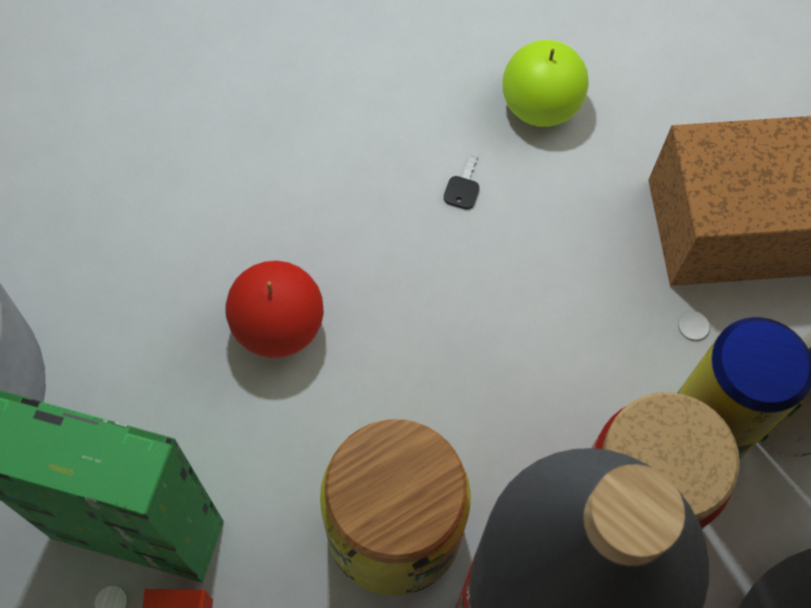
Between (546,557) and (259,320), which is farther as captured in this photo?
(259,320)

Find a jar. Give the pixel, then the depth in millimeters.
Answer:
(394, 506), 568 millimeters

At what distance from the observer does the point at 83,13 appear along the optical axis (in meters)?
0.816

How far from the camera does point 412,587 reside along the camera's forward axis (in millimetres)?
625

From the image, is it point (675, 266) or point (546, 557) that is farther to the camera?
point (675, 266)

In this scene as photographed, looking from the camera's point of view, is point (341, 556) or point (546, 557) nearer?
point (546, 557)

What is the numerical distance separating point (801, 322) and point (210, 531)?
0.402 metres

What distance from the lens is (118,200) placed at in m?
0.752

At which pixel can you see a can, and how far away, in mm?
[752, 378], 564 mm

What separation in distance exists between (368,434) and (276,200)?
231 millimetres

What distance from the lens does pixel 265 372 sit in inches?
27.68

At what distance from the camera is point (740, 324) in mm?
576

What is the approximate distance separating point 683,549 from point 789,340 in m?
0.217

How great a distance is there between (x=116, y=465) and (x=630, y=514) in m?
0.253

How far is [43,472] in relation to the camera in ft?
1.641

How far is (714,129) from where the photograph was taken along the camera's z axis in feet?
2.297

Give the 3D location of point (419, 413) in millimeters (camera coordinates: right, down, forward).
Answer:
(9, 69, 693)

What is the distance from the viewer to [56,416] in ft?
1.677

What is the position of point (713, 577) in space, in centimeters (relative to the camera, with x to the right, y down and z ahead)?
(18.4, 16.3, 65.5)
